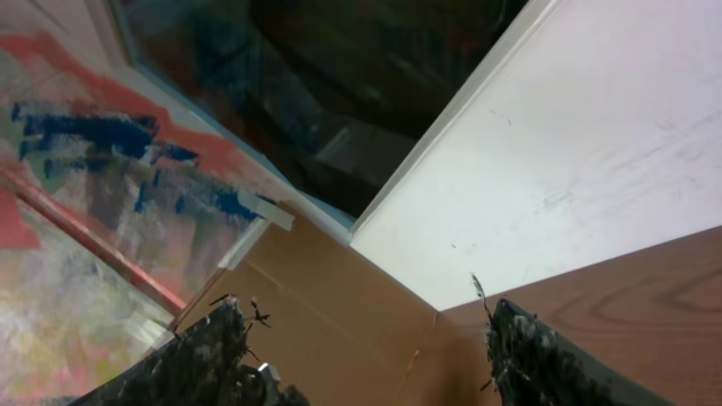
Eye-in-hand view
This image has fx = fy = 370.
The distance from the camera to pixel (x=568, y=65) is 0.441 m.
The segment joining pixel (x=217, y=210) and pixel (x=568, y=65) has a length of 0.955 m.
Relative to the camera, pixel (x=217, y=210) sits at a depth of 1.090 m.
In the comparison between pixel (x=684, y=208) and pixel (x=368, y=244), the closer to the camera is pixel (x=684, y=208).
